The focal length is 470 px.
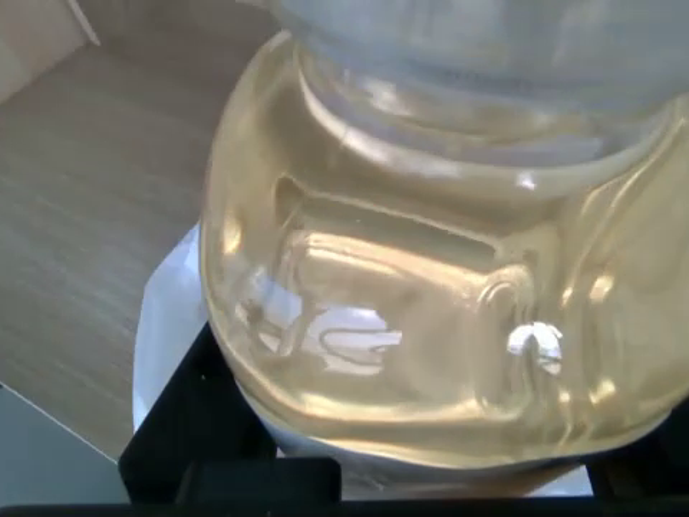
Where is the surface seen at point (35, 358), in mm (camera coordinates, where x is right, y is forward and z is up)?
(-215, 337, -69)

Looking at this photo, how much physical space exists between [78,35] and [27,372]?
405 mm

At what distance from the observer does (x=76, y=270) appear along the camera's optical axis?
1.243ft

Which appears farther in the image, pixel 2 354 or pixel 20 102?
pixel 20 102

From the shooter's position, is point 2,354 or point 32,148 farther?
point 32,148

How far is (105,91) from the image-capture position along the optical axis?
20.61 inches

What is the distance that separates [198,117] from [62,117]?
14.6 cm

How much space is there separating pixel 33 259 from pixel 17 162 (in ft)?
0.433

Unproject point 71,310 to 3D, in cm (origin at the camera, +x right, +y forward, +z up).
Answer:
(-20.2, 35.7, -3.9)

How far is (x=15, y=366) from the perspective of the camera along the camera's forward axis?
33.3cm

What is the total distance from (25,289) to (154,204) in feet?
0.380

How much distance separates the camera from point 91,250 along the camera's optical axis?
0.391 metres

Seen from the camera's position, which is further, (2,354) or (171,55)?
(171,55)

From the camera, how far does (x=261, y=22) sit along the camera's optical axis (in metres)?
0.585

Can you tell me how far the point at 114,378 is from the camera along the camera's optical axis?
32.4cm

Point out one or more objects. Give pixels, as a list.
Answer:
- yellow drink bottle (474,316)

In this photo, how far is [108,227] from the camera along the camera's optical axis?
0.404 m

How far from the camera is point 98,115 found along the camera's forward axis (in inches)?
19.60
